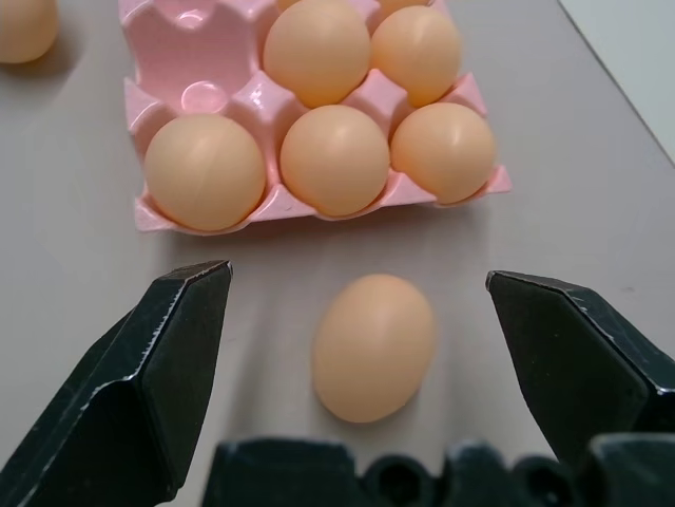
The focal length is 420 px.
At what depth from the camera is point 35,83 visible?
170 millimetres

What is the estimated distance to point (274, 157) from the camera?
0.490 feet

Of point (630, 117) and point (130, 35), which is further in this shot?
point (630, 117)

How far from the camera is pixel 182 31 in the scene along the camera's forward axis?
6.27 inches

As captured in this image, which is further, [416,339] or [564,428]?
[416,339]

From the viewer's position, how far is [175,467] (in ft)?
0.211

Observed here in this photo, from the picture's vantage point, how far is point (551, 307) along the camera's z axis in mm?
76

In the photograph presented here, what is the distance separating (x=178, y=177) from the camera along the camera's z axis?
0.126m

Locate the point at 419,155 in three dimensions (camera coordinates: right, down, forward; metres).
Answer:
(0.032, -0.035, 0.151)

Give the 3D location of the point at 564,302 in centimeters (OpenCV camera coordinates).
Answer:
(4.1, 0.9, 7.3)

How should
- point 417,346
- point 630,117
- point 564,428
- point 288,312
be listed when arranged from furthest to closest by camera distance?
point 630,117 → point 288,312 → point 417,346 → point 564,428

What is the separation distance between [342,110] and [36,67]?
0.435 feet

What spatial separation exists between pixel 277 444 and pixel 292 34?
0.145 metres

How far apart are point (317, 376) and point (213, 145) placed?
79 millimetres

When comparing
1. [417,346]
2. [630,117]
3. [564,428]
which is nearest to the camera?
[564,428]

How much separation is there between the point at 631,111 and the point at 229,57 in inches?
8.71

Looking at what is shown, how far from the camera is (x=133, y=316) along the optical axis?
65 millimetres

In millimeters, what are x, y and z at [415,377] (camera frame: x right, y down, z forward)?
(25, 38, 127)

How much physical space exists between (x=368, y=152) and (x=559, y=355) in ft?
0.289

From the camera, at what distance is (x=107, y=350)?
0.197 ft

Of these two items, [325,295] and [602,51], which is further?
[602,51]

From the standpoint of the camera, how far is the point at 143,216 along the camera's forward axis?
129 millimetres
